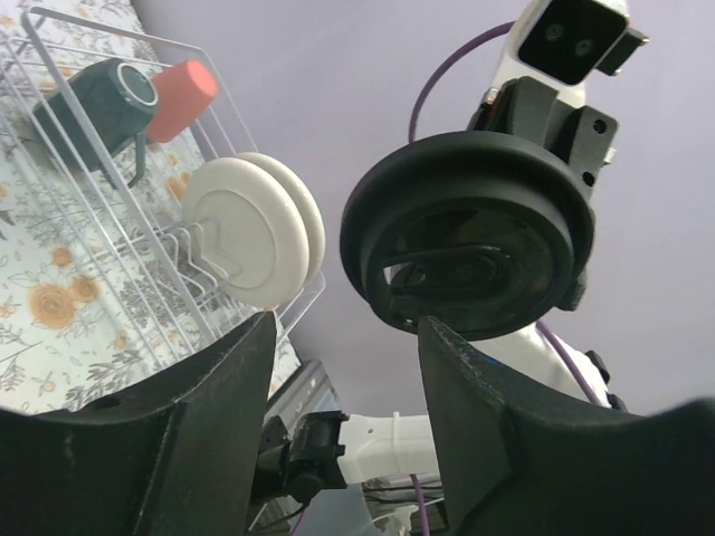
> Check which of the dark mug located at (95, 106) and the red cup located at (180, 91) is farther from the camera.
The red cup, it's more distant.
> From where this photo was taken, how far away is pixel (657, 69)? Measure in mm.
594 mm.
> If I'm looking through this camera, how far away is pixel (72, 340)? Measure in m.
0.42 m.
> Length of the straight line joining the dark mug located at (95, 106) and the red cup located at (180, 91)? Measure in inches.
approx 6 in
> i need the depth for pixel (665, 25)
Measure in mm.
Its depth is about 580 mm.
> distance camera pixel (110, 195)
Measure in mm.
The camera is 532 mm from pixel (110, 195).
